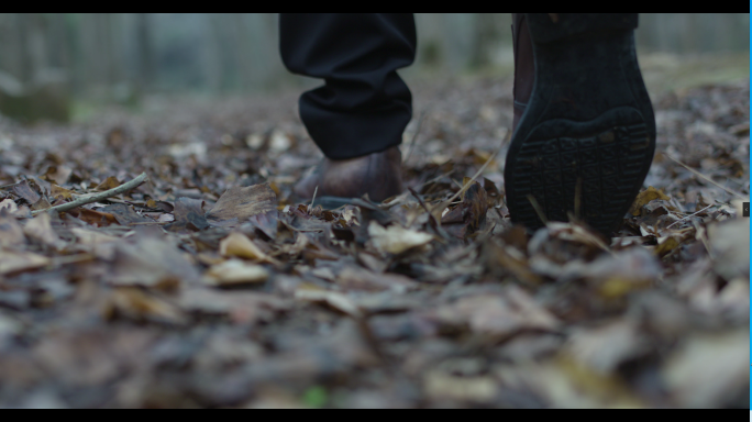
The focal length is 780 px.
The dark hiking boot near column 577, row 119 is roughly 10.1 cm across.
The real-world distance between the dark trousers near column 352, row 77 and the brown leather shoe near column 354, row 178 is approximately 9.8 cm.
The distance from the camera to the dark trousers near column 352, row 77 is 73.5 cm.
Of the dry brown leaf near column 499, row 313 and the brown leather shoe near column 354, row 178, the more remote from the camera is the brown leather shoe.
